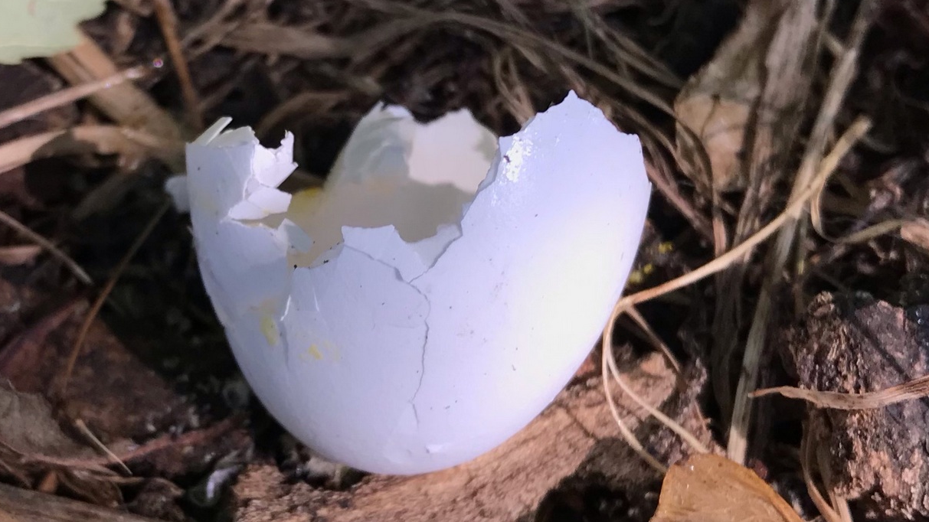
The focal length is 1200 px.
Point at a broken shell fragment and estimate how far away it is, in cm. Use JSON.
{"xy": [416, 275], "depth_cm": 7.0}
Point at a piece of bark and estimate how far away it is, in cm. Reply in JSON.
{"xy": [416, 513], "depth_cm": 8.4}
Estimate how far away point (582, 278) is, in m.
0.074
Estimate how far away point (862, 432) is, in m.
0.083
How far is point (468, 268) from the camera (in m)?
0.071
